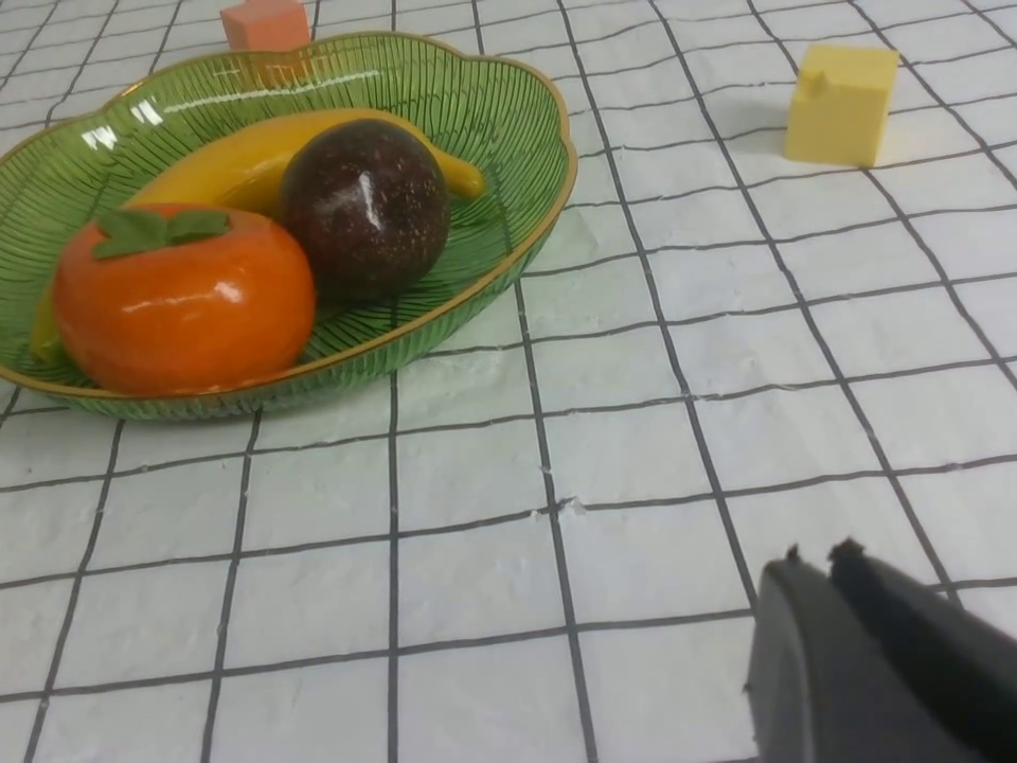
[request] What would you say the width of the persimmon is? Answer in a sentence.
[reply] Width-wise, the persimmon comes in at 81 mm.
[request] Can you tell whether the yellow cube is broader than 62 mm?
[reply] No.
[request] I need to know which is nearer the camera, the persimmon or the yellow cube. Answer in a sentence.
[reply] When the persimmon and the yellow cube are compared by distance to the camera, the closer is the persimmon.
